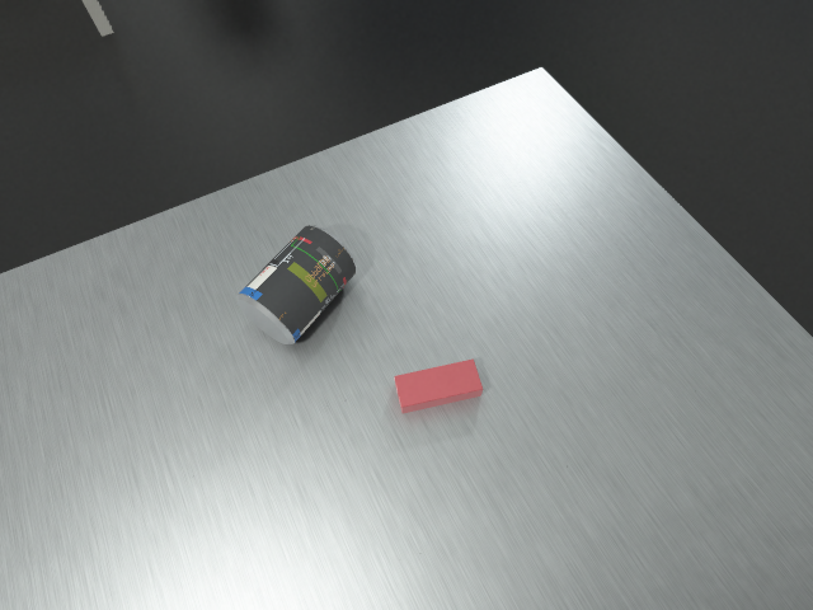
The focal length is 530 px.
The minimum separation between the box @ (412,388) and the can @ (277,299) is 102 millimeters.
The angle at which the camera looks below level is 61°.
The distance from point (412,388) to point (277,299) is 156 millimeters.
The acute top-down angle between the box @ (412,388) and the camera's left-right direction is 13°.
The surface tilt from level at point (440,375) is 0°.
